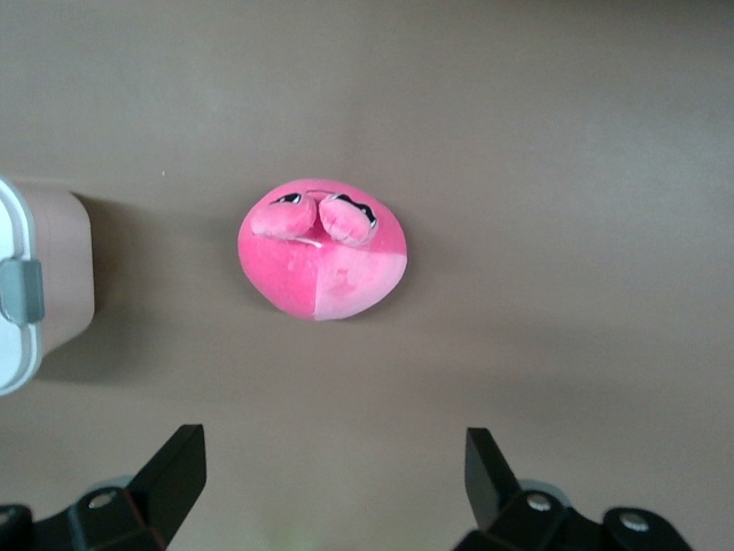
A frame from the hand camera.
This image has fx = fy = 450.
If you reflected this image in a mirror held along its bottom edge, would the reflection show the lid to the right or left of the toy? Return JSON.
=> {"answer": "left"}
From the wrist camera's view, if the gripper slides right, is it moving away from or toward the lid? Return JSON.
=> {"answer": "away from"}
